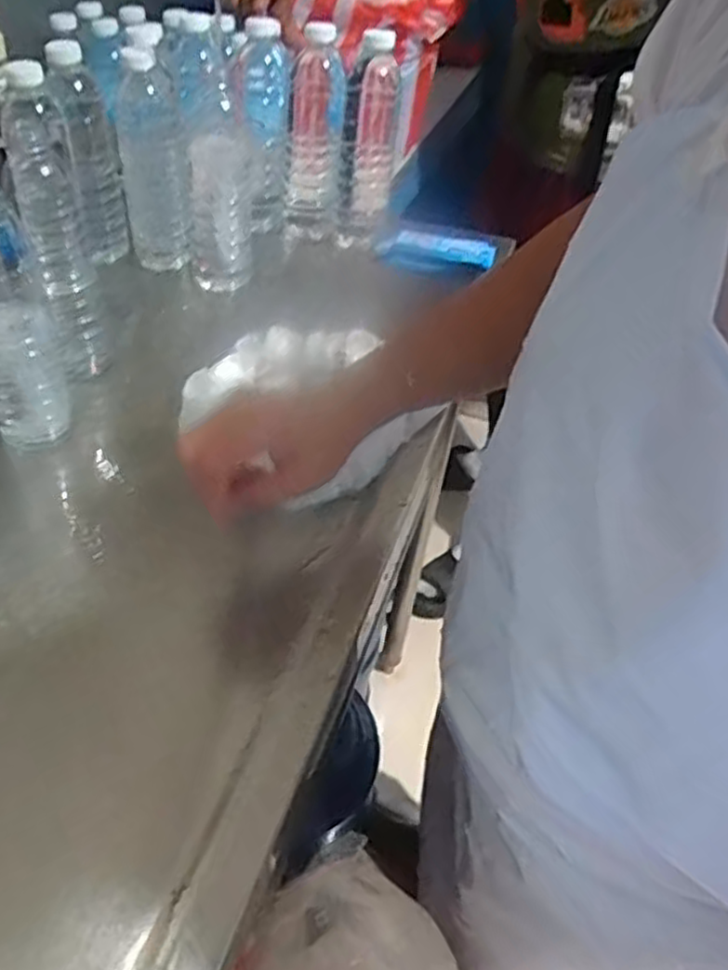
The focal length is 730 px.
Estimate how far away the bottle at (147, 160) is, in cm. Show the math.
Endpoints: (136, 46), (169, 271)
Physical size: about 23.3 cm
Size in pixels = sqrt((169 - 136)^2 + (271 - 46)^2) = 227 px
Distance from the camera = focal length * physical size / size in pixels = 730 * 23.3 / 227 = 74.9 cm
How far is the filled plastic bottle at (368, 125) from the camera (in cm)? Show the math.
Endpoints: (378, 29), (361, 249)
Physical size: about 23.4 cm
Size in pixels = sqrt((378 - 361)^2 + (249 - 29)^2) = 221 px
Distance from the camera = focal length * physical size / size in pixels = 730 * 23.4 / 221 = 77.3 cm
